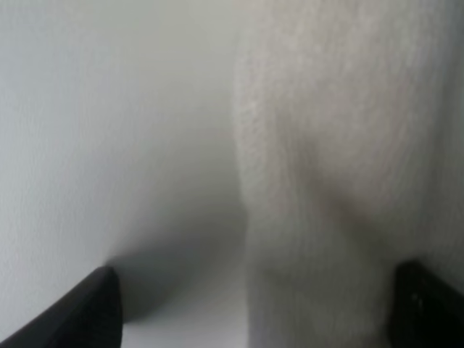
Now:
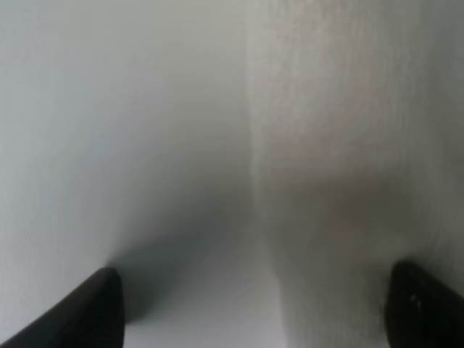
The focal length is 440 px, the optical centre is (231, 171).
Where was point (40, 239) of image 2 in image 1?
[169, 143]
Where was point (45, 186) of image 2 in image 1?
[182, 86]
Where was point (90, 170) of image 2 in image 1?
[230, 74]
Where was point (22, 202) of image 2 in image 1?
[156, 100]
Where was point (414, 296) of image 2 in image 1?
on the gripper
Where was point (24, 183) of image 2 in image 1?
[161, 80]
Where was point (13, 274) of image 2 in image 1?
[136, 176]
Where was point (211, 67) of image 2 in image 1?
out of view
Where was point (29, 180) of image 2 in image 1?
[167, 78]
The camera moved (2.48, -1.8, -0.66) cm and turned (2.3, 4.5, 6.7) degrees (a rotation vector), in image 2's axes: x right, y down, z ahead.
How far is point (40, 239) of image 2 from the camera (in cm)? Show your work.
Match in image 1: (169, 143)
Lens distortion: small
With the camera's turn undone = (169, 143) rotated by (-2.3, -4.5, -6.7) degrees = (132, 170)
Shift in x = 132 − 40 = 92 px
Pixels from centre = 132 − 231 = -99 px
Depth = (focal length × move right − pixels from centre × move ahead) / shift = (440 × 2.48 − (-99) × (-0.66)) / 92 = (1091.2 − 65.34) / 92 = 1025.86 / 92 = 11.2 cm
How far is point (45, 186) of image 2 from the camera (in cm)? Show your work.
Match in image 1: (182, 86)
Lens distortion: small
With the camera's turn undone = (182, 86) rotated by (-2.3, -4.5, -6.7) degrees = (138, 112)
Shift in x = 138 − 45 = 93 px
Pixels from centre = 138 − 231 = -93 px
Depth = (focal length × move right − pixels from centre × move ahead) / shift = (440 × 2.48 − (-93) × (-0.66)) / 93 = (1091.2 − 61.38) / 93 = 1029.82 / 93 = 11.1 cm
